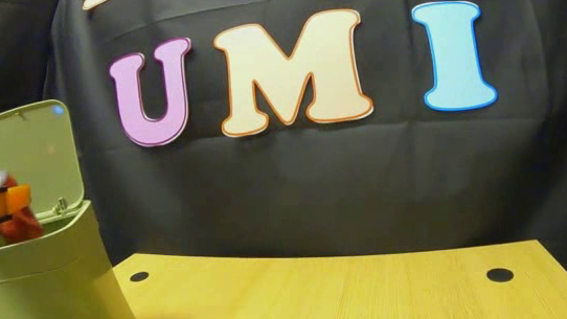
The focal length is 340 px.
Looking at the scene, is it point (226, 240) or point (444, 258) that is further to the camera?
point (226, 240)

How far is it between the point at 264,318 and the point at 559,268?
575 mm

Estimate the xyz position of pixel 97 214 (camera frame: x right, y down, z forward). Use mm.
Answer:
(-598, 165, 968)

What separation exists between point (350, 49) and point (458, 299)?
61.7 cm

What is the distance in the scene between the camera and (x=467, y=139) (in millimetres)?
669

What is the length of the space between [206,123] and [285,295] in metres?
0.49

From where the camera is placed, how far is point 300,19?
0.76 metres

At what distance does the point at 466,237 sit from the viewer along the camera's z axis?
2.270 ft

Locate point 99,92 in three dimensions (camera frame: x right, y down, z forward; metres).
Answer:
(-0.554, -0.244, 0.911)

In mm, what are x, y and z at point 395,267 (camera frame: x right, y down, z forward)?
(225, 245, 639)

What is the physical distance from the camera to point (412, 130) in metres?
0.70

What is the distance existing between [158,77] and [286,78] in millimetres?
352

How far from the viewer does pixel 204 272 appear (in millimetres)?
753

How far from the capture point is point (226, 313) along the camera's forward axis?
0.56 metres

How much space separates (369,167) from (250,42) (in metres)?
0.44

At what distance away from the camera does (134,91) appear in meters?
0.88

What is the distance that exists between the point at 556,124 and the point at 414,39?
39.6cm

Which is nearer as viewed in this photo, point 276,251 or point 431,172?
point 431,172

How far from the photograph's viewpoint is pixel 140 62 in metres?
0.86

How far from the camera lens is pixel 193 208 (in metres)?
0.87

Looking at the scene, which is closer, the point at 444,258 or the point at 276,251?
the point at 444,258
